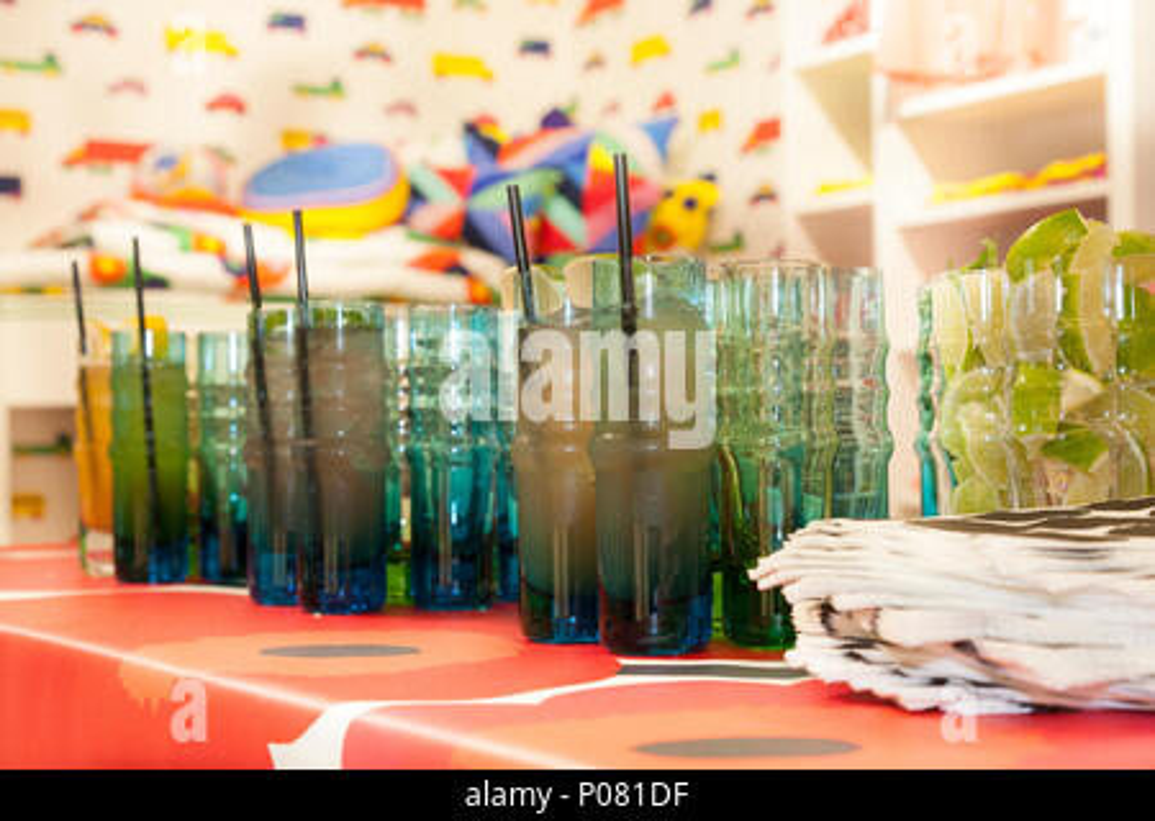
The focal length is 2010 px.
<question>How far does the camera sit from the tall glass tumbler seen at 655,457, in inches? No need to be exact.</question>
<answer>I'd say 33 inches.</answer>
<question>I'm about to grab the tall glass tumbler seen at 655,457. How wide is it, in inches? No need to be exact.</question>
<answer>Around 2 inches across.</answer>
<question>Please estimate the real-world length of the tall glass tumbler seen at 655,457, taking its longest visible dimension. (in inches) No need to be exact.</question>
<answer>My estimate is 7 inches.</answer>
